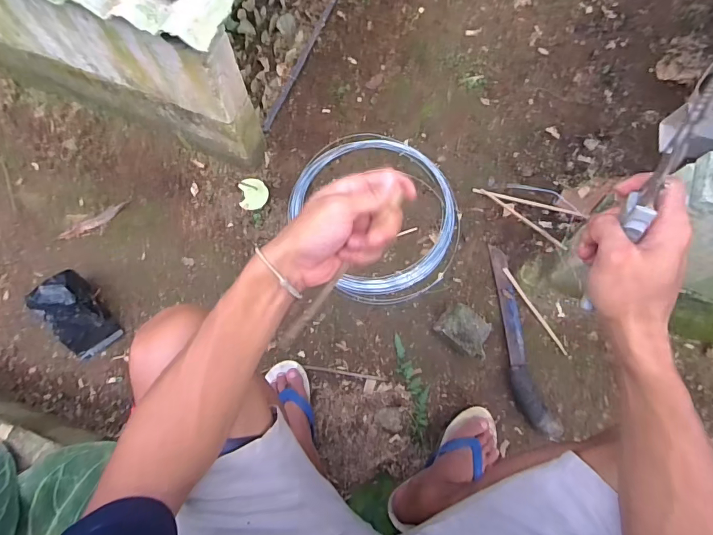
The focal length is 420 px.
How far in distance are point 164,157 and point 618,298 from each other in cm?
94.6

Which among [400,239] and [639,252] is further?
[400,239]

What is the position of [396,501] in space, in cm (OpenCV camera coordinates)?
(7.2, 41.2, 74.9)

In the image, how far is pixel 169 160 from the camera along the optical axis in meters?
0.96

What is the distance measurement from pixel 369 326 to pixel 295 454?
1.285 ft

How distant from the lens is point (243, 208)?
0.94 m

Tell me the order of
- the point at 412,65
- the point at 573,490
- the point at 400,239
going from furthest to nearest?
the point at 412,65 → the point at 400,239 → the point at 573,490

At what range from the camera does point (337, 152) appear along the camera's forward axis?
972 mm

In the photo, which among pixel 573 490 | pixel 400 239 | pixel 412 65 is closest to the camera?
pixel 573 490

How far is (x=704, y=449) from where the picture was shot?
333 millimetres

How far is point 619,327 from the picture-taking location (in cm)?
33.9

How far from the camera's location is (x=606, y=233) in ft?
1.10

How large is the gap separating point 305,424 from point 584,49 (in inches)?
44.35

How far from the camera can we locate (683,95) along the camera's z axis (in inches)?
38.90

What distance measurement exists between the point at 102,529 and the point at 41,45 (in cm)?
85.6

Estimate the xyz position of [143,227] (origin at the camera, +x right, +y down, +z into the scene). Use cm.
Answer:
(-47.0, -8.9, 92.4)

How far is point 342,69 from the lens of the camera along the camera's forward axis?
1.04m

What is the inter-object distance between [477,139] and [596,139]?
0.28 meters

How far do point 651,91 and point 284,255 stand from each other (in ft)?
3.63

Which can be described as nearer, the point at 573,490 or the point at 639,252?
the point at 639,252

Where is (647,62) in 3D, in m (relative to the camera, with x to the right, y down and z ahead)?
(0.731, -0.516, 1.042)

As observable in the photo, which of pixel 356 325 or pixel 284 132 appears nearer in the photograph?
pixel 356 325

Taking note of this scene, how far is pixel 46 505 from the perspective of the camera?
0.64 metres
